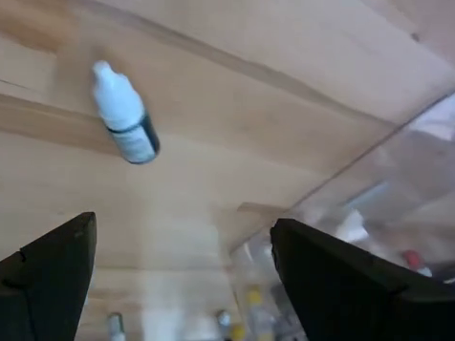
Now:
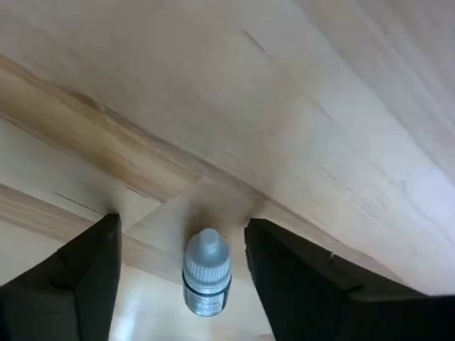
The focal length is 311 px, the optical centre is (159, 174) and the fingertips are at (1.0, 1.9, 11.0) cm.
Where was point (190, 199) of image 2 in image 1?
[76, 40]
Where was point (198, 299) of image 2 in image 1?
[123, 139]
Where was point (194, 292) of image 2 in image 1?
[116, 133]
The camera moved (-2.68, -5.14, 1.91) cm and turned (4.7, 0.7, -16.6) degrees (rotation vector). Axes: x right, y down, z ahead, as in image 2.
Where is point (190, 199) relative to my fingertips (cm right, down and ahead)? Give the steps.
Match in image 1: (76, 40)
Lens distortion: small
Corrected for the turn = (76, 40) rotated by (-4.7, -0.7, 16.6) degrees = (112, 51)
Disparity in y = 51 - 199 = -148 px
Pixels from centre = 51 - 174 = -123 px
Depth = (focal length * move down - pixels from centre * move ahead) / disparity = (311 * (-5.14) - (-123) * 1.91) / (-148) = (-1598.54 - (-234.93)) / (-148) = -1363.61 / (-148) = 9.2 cm
Right of the camera = (x - centre x) * depth / focal length = (190 - 159) * 9.2 / 311 = 0.9 cm
Down from the camera = (y - centre y) * depth / focal length = (199 - 174) * 9.2 / 311 = 0.7 cm
From the fingertips = (right, down, depth) - fingertips = (0.9, 0.7, 9.2) - (1.0, 1.9, 11.0) = (-0.1, -1.2, -1.8) cm
Is that point where the fingertips would close? maybe
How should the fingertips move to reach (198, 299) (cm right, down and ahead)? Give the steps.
Match in image 1: (123, 139)
Lens distortion: small
Corrected for the turn = (123, 139) rotated by (-4.7, -0.7, 16.6) degrees = (127, 155)
Disparity in y = 155 - 299 = -144 px
Pixels from centre = 155 - 174 = -19 px
Depth = (focal length * move down - pixels from centre * move ahead) / disparity = (311 * (-5.14) - (-19) * 1.91) / (-144) = (-1598.54 - (-36.29)) / (-144) = -1562.25 / (-144) = 10.8 cm
Right of the camera = (x - centre x) * depth / focal length = (198 - 159) * 10.8 / 311 = 1.4 cm
Down from the camera = (y - centre y) * depth / focal length = (299 - 174) * 10.8 / 311 = 4.3 cm
From the fingertips = (right, down, depth) - fingertips = (1.4, 4.3, 10.8) - (1.0, 1.9, 11.0) = (0.4, 2.4, -0.2) cm
Is that point where the fingertips would close? no
